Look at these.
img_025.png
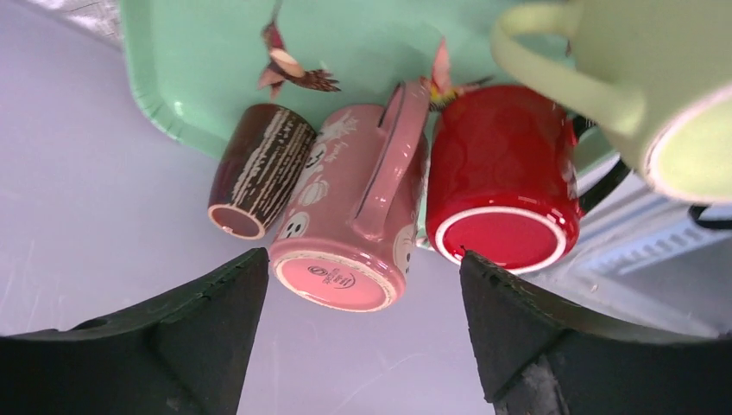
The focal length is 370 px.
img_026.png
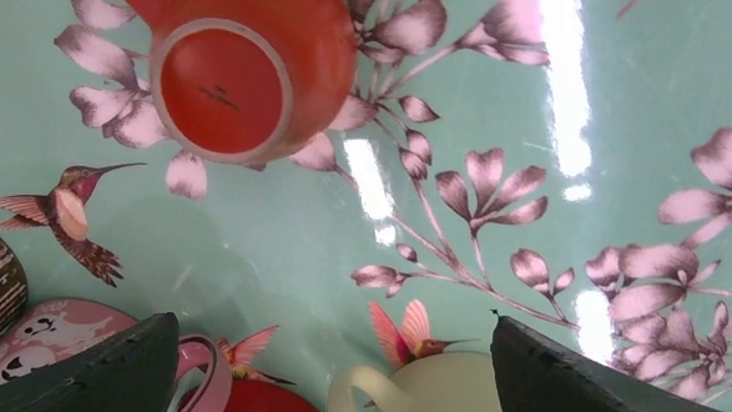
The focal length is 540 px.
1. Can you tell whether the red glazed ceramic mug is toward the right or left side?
left
